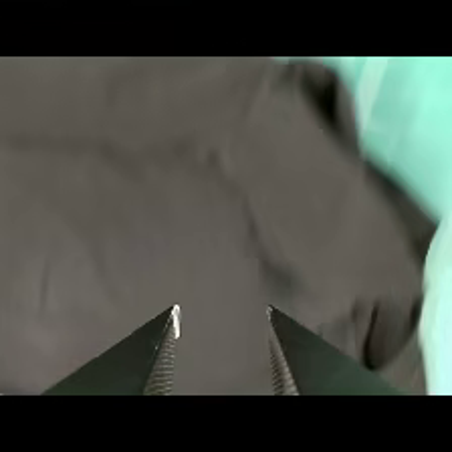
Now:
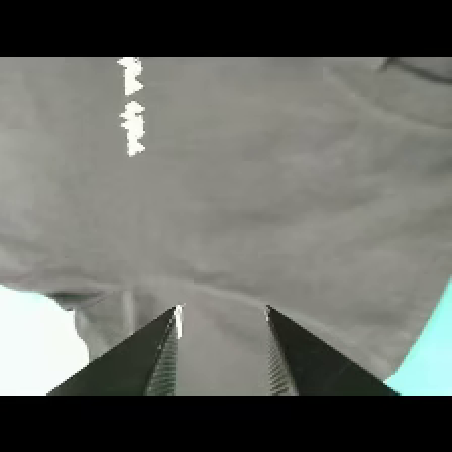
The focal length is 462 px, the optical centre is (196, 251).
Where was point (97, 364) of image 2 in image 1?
on the gripper
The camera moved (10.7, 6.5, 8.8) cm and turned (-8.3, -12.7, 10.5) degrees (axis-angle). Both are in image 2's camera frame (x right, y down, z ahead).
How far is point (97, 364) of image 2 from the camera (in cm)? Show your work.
Same point in image 1: it moves with the camera, so can't triangulate
Depth ≈ 11.8 cm
